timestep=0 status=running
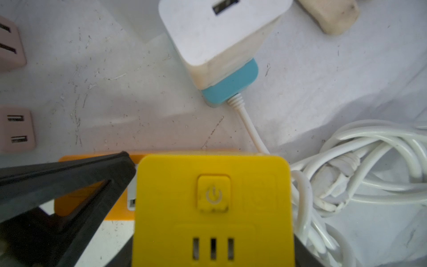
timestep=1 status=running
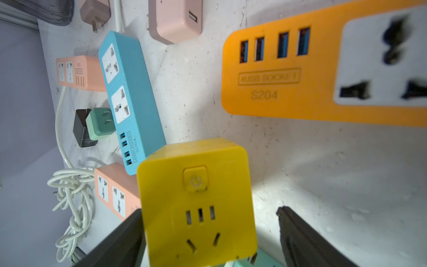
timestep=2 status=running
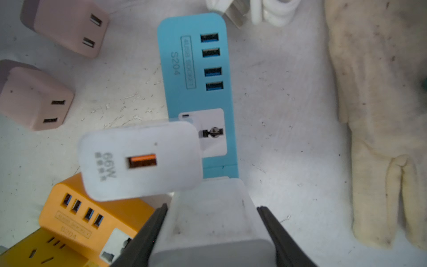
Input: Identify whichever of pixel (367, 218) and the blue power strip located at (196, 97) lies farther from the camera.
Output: Pixel (367, 218) is further.
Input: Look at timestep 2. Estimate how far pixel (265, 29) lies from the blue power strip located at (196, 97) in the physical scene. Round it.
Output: 3 in
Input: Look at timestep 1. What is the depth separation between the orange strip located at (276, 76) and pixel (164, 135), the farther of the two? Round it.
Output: That's about 4 in.
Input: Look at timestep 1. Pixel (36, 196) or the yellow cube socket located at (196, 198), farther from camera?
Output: It would be pixel (36, 196).
